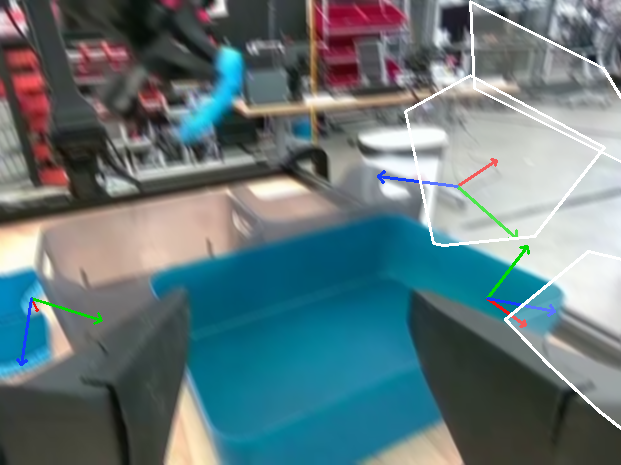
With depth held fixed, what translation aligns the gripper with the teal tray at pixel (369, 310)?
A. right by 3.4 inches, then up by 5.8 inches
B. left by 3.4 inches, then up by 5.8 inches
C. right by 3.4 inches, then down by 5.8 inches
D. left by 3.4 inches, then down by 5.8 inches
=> C. right by 3.4 inches, then down by 5.8 inches
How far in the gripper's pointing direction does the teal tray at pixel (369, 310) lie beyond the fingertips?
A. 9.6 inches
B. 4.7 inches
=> A. 9.6 inches
